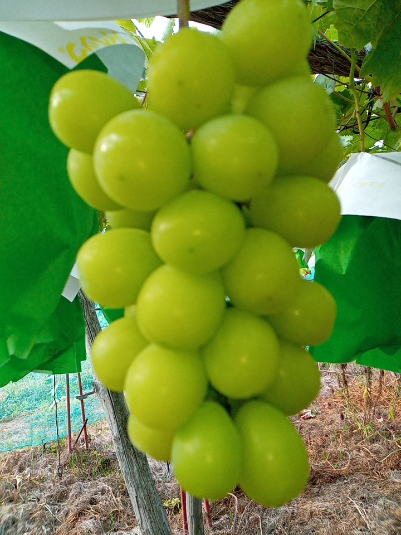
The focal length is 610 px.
Find the depth of the green grape @ (270, 455). Tell me briefly.
Answer:
That's 200 mm.
Range to the surface at (249, 137)? Tell me briefly.
Answer:
The depth is 196 mm.
Which one is more in the foreground, the surface at (267, 363) or the surface at (30, 74)? Tell me briefly.
Answer:
That's the surface at (267, 363).
is the camera less than 160 mm away from the surface at (92, 98)
Answer:
No.
